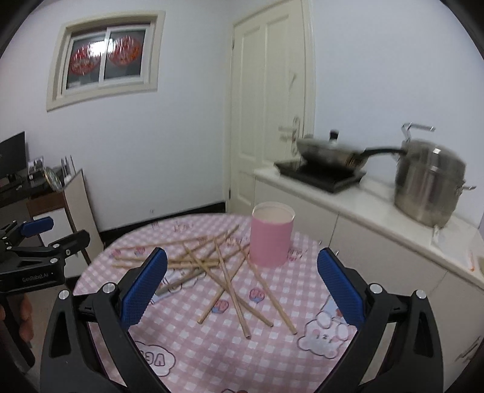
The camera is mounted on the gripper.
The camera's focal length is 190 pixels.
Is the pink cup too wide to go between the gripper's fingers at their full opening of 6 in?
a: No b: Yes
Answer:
a
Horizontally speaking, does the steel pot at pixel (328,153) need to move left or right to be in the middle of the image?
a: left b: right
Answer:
a
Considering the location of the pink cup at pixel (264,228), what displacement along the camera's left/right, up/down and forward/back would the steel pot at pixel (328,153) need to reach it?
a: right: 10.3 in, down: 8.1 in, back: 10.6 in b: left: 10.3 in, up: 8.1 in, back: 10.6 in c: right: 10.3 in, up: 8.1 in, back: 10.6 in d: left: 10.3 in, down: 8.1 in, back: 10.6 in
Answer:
d
